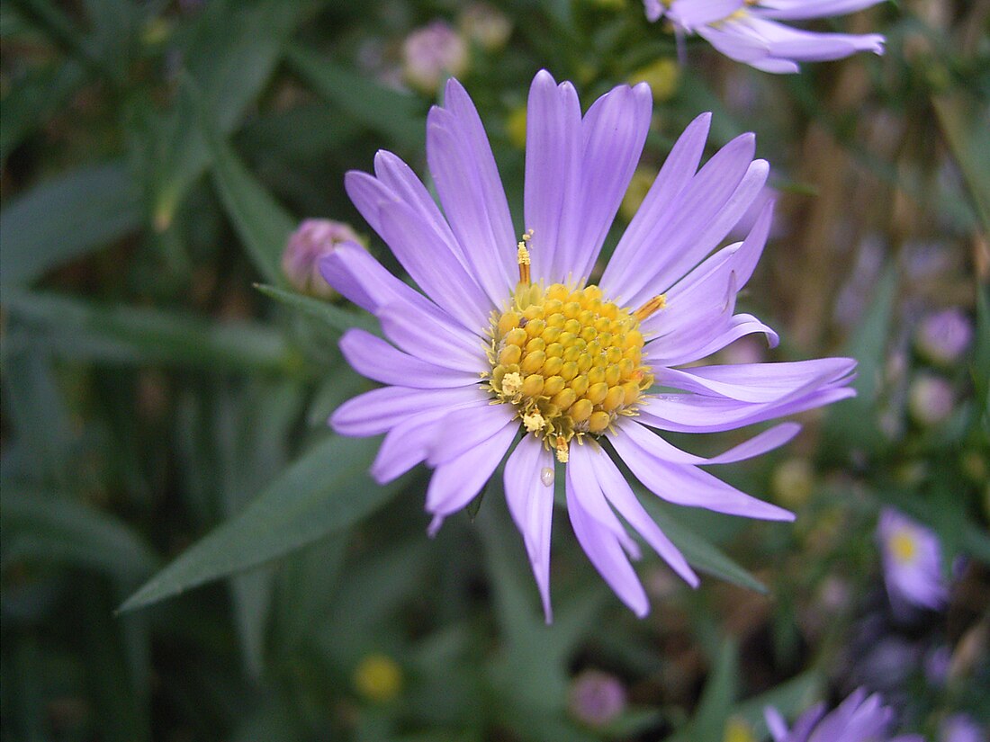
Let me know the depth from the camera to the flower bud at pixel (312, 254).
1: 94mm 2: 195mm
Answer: 1
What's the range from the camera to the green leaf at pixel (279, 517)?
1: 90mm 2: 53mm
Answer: 1
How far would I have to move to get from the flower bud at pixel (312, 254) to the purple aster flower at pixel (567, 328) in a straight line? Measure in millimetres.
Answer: 19mm
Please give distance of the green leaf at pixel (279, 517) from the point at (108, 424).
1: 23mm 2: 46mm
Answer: 2
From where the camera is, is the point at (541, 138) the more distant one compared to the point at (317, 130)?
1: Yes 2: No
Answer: 2
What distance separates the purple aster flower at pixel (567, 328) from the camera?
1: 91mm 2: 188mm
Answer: 1
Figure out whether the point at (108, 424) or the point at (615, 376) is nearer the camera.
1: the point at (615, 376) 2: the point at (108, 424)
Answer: 1
